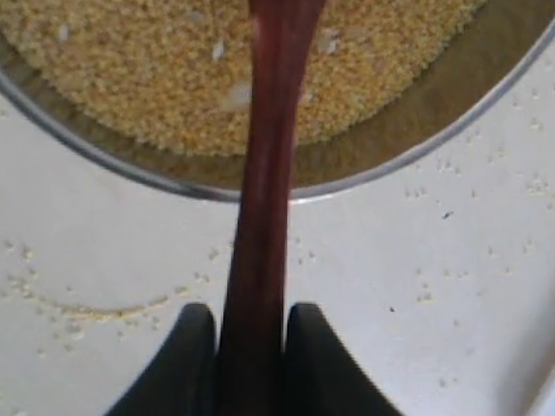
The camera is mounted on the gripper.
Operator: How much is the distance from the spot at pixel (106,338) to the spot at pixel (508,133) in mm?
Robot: 159 mm
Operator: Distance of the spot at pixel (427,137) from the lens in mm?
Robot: 146 mm
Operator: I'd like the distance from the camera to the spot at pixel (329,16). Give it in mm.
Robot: 140 mm
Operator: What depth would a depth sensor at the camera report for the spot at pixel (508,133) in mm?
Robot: 238 mm
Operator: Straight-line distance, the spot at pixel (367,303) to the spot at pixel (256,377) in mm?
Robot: 154 mm
